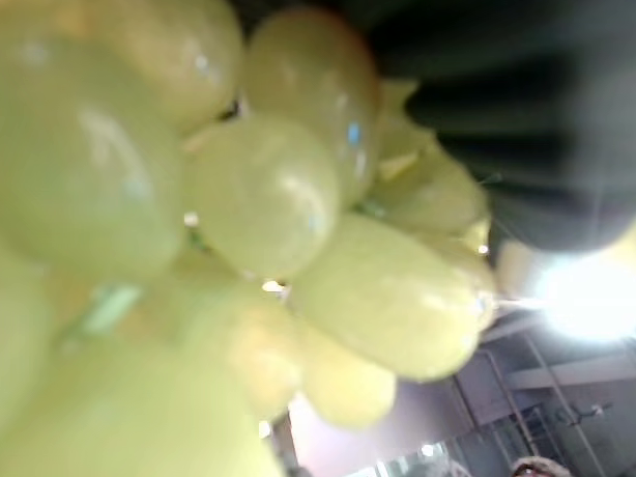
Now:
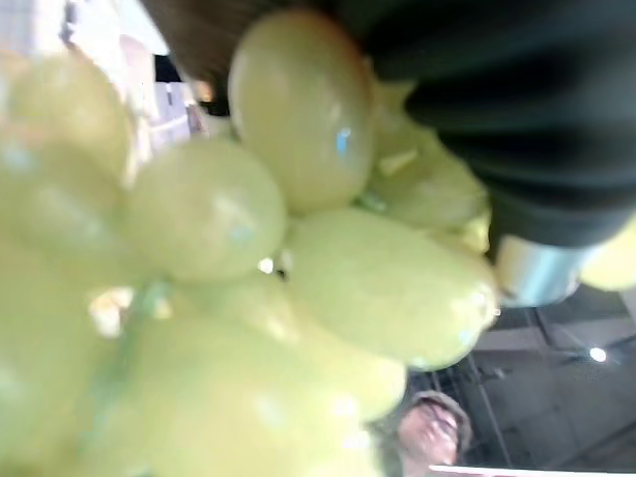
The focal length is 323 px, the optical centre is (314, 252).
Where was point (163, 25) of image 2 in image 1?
moved
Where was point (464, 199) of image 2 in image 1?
moved
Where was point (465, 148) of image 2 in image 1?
on the gripper
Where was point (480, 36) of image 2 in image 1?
on the gripper
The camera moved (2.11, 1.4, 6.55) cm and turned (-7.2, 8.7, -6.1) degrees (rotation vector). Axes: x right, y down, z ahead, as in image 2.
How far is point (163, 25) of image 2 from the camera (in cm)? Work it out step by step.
In image 1: it moved, so can't triangulate
Depth by eye ~ 6.1 cm
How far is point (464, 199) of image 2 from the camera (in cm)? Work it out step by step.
In image 1: it moved, so can't triangulate
Depth by eye ~ 7.2 cm
